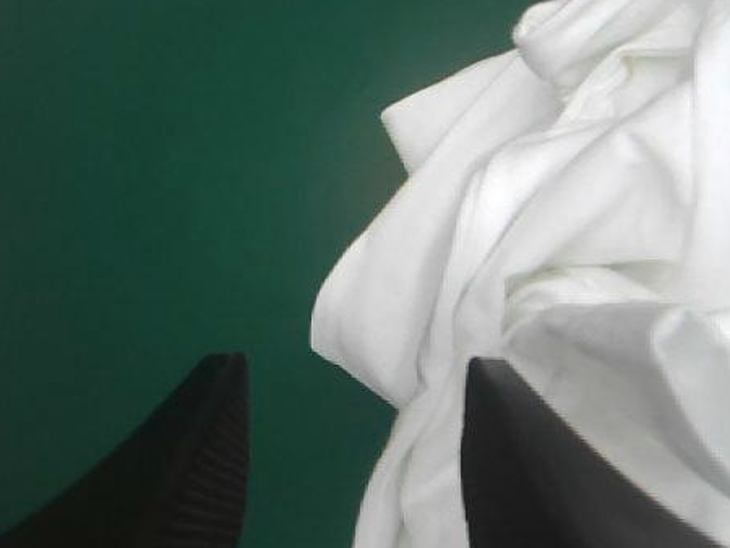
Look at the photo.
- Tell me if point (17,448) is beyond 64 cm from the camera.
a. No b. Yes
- a. No
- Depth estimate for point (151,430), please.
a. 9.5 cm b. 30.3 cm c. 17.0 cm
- a. 9.5 cm
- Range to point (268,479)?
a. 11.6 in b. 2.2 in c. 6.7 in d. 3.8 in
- a. 11.6 in
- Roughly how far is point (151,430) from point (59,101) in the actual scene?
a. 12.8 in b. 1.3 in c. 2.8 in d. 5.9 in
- a. 12.8 in
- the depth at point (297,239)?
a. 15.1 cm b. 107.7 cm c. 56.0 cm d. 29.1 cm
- d. 29.1 cm
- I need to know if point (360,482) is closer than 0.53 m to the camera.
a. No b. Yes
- b. Yes
